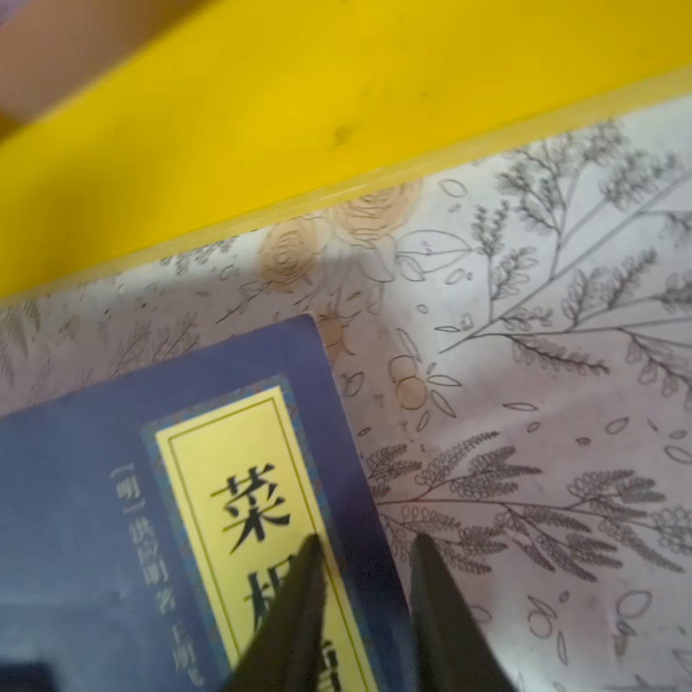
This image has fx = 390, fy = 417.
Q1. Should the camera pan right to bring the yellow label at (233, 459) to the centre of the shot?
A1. No

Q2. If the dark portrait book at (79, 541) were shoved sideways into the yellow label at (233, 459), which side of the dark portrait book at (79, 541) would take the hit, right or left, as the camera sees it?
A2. Right

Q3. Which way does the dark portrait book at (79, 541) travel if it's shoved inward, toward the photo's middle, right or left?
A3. Right

